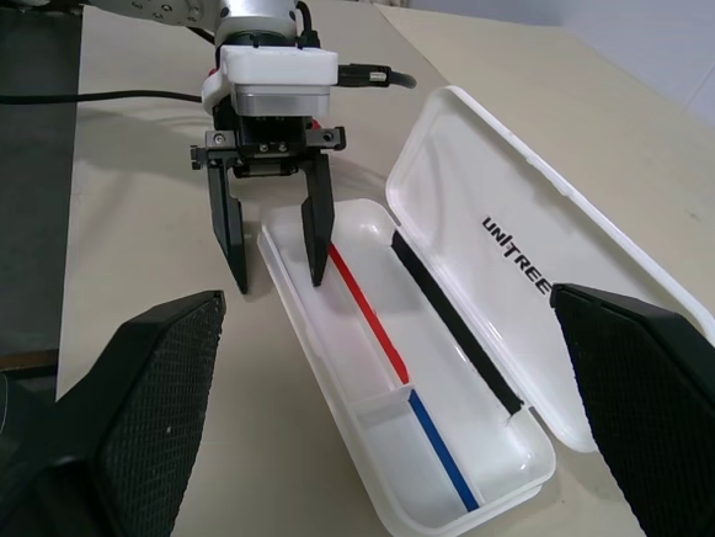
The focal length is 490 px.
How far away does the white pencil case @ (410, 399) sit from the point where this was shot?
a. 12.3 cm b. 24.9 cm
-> b
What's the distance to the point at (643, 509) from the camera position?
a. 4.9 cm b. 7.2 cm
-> b
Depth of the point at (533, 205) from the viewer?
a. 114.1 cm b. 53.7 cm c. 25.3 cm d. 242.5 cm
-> c
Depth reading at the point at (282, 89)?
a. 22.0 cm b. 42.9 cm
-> a
